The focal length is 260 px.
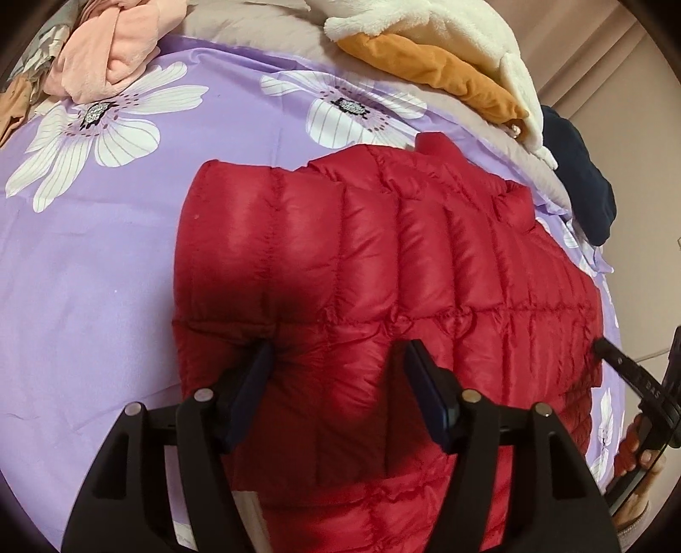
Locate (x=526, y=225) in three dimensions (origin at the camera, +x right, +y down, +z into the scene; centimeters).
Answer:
(22.3, -6.5, 25.3)

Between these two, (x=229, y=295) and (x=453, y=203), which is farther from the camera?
(x=453, y=203)

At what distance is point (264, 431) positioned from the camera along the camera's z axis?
96mm

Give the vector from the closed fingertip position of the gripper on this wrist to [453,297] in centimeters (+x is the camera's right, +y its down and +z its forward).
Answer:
(6.2, -2.4, 0.5)

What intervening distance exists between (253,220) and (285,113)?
0.17 m

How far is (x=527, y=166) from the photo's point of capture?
33.8 centimetres

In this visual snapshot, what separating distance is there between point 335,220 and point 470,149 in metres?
0.30

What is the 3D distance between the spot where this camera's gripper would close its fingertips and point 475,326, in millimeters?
77

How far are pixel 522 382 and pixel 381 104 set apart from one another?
0.33m

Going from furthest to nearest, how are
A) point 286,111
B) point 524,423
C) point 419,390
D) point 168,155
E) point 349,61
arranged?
point 349,61 > point 286,111 > point 168,155 > point 419,390 > point 524,423

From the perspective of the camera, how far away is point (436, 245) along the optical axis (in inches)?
5.53

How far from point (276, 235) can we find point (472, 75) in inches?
14.51

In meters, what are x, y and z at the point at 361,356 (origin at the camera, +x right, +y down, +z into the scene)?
(0.009, 0.034, 0.112)

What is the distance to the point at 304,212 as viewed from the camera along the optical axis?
11.8cm

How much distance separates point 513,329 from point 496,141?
32.3cm

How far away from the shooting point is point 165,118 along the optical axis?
6.63 inches

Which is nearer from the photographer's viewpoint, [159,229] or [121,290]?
[121,290]

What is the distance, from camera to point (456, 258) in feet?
0.48

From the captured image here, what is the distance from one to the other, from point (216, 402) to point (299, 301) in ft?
0.18

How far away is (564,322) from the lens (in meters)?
0.19

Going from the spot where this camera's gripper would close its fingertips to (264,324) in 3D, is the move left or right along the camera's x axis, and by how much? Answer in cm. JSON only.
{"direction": "left", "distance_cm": 3.3}

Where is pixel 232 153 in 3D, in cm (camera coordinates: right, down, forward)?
(-8.7, -10.0, 17.9)

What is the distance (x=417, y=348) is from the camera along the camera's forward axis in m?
0.10

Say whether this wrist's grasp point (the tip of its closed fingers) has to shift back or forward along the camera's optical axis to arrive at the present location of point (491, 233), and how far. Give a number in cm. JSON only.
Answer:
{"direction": "forward", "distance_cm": 4.3}

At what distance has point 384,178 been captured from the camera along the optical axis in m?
0.16

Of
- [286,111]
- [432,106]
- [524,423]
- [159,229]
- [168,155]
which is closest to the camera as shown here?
[524,423]

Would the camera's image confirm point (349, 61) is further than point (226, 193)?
Yes
